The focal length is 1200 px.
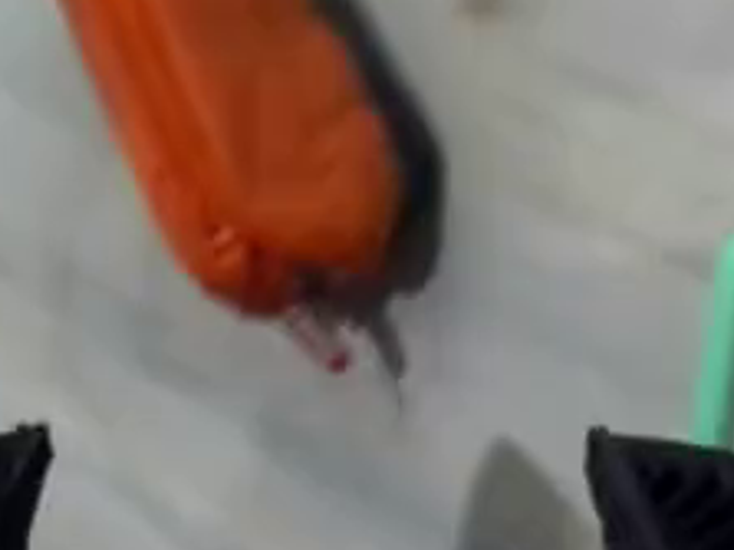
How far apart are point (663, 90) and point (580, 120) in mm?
26

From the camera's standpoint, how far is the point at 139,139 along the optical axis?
1.147 feet

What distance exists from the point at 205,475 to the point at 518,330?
12.3cm

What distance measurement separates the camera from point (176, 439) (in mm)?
424

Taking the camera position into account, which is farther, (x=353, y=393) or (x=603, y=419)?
(x=353, y=393)

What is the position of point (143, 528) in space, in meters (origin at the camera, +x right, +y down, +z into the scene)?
(-0.081, 0.092, 0.427)

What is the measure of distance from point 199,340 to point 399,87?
112 mm

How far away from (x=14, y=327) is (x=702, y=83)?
26.3cm

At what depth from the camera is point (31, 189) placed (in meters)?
0.459

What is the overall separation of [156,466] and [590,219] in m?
0.176

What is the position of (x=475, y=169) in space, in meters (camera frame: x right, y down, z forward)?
(0.034, -0.033, 0.390)

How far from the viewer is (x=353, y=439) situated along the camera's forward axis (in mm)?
397

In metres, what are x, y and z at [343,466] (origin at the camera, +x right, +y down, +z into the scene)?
(-0.008, 0.064, 0.398)

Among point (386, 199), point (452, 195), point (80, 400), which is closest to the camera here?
point (386, 199)

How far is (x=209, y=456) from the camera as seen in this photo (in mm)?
418

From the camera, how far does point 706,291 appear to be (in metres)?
0.358

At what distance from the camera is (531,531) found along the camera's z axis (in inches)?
14.62

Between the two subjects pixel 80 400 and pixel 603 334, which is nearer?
pixel 603 334

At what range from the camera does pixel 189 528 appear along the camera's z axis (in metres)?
0.419

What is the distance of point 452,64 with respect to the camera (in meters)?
0.396

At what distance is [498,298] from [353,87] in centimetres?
8.0

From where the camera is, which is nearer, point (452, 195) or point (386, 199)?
point (386, 199)

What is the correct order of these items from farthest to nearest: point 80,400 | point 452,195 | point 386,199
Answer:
point 80,400
point 452,195
point 386,199
